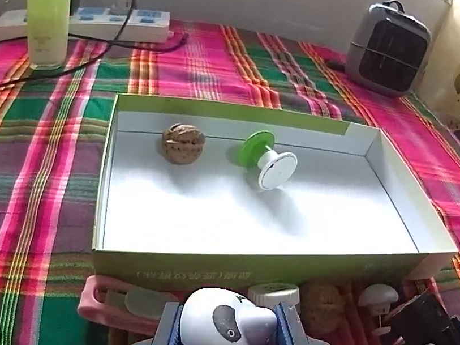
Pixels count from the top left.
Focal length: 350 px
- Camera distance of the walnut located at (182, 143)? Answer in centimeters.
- 23.6 cm.
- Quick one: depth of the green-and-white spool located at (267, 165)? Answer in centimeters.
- 23.3 cm.
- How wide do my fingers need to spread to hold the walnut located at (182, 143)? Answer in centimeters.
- 3.1 cm.
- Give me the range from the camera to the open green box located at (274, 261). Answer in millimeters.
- 176 mm.
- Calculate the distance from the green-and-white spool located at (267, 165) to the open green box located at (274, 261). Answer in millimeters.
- 82 mm.
